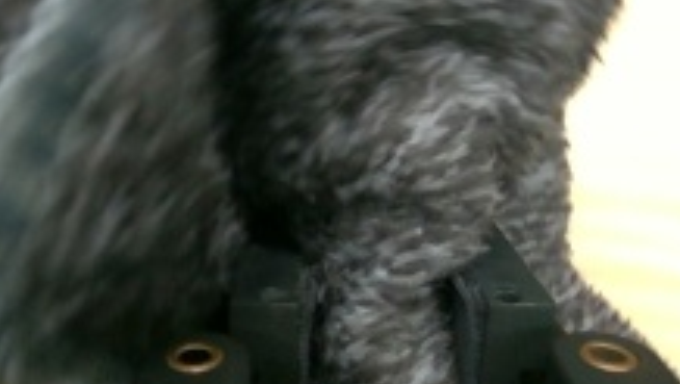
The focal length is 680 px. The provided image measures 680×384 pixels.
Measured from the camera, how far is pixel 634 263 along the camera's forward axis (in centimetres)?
16.7

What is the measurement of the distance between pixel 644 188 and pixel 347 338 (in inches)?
4.84

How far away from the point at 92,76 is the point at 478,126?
0.042 meters

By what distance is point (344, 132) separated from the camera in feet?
0.252

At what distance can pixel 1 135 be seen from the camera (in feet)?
0.220

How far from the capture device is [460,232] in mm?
81

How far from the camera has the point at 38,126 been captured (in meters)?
0.067

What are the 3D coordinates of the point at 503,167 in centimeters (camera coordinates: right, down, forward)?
(2.0, -0.3, 8.5)

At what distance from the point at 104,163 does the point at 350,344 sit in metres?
0.034

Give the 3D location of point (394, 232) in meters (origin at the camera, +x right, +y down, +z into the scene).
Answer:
(0.006, 0.005, 0.080)

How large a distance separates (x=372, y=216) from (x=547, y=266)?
30mm

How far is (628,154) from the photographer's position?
6.97 inches

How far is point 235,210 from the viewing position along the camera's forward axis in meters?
0.085

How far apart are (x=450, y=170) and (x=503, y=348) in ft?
0.067

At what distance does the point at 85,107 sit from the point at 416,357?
1.80 inches

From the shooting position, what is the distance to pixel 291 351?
0.241ft

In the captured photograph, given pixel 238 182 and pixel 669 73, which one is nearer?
pixel 238 182

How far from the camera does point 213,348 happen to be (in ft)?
0.233

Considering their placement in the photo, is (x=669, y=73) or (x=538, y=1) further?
(x=669, y=73)

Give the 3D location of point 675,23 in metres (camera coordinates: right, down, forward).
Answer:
(0.092, -0.046, 0.192)

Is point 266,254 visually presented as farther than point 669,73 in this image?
No
